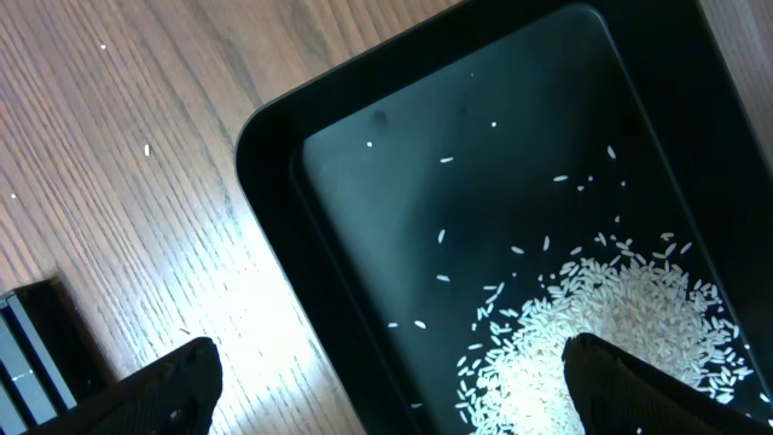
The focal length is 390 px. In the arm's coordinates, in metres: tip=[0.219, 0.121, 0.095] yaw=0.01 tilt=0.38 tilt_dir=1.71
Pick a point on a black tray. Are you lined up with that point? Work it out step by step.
Black tray: at (592, 74)
Going straight down, the gripper lands at: (397, 270)
Gap right in the image ≈ 0.089 m
Gap up in the image ≈ 0.095 m
Image right, in the arm's axes = (cos(yaw), sin(yaw)) = (cos(0.01), sin(0.01)) = (1.000, 0.010)
Image up, in the arm's axes = (-sin(yaw), cos(yaw)) = (-0.010, 1.000)
Move = gap right * image right + gap up * image up = 0.089 * (1.000, 0.010) + 0.095 * (-0.010, 1.000) = (0.088, 0.096) m
Target = tip + move = (0.219, 0.121) + (0.088, 0.096) = (0.307, 0.217) m
Distance to move = sqrt(0.088^2 + 0.096^2) = 0.130 m
Lined up (within 0.02 m)? 0.130 >= 0.02, so no
